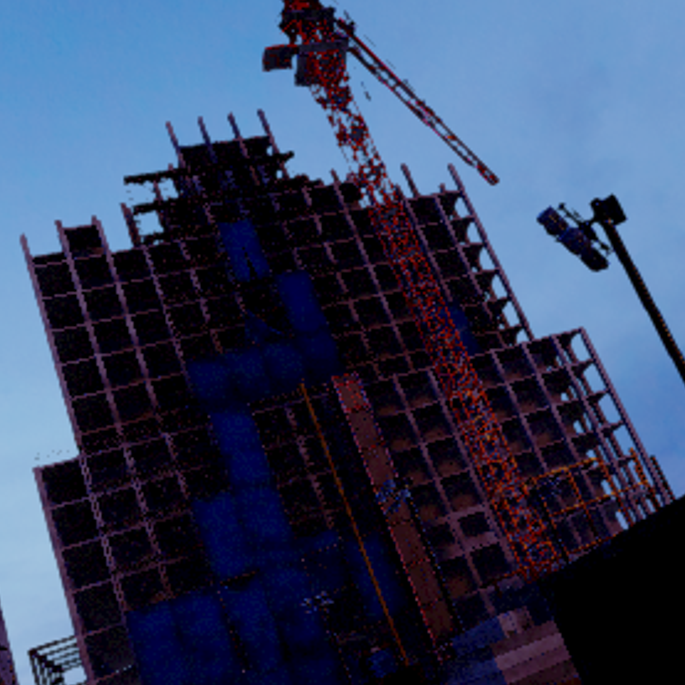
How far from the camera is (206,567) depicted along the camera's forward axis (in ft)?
233

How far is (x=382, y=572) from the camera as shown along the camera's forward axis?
235 feet

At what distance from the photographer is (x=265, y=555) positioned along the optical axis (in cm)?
7067

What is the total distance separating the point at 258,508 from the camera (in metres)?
72.7

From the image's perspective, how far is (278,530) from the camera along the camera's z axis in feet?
236

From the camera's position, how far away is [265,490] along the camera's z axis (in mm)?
73631

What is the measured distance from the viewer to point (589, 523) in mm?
75363

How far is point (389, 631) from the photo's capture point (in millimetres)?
74578
